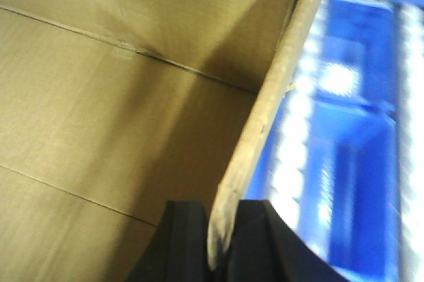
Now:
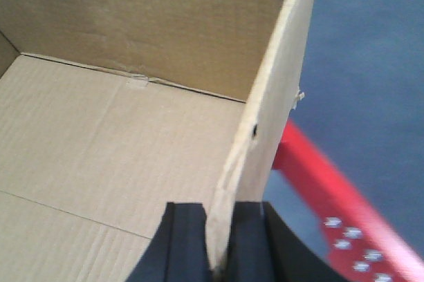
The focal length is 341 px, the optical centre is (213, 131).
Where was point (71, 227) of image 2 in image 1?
[48, 196]
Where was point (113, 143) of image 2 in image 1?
[95, 111]
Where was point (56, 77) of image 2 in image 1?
[35, 35]
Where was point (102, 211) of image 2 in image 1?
[81, 183]
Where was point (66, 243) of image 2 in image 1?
[41, 213]
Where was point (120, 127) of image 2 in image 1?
[104, 95]
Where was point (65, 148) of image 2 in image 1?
[43, 113]
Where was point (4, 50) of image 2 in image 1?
out of view
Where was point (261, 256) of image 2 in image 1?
on the gripper
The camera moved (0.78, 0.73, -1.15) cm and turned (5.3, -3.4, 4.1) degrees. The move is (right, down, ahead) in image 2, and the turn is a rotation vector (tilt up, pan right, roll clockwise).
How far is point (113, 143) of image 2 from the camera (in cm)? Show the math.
Match in image 1: (95, 111)
Lens distortion: small
Corrected for the turn = (95, 111) rotated by (-5.3, 3.4, -4.1) degrees = (117, 150)
Parallax in y = 150 - 143 = 7 px, too small to triangulate
Depth ~ 33.2 cm
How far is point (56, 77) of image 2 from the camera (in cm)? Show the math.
Match in image 1: (35, 35)
Lens distortion: small
Corrected for the turn = (35, 35) rotated by (-5.3, 3.4, -4.1) degrees = (58, 82)
Parallax in y = 82 - 77 = 5 px, too small to triangulate
Depth ~ 37.6 cm
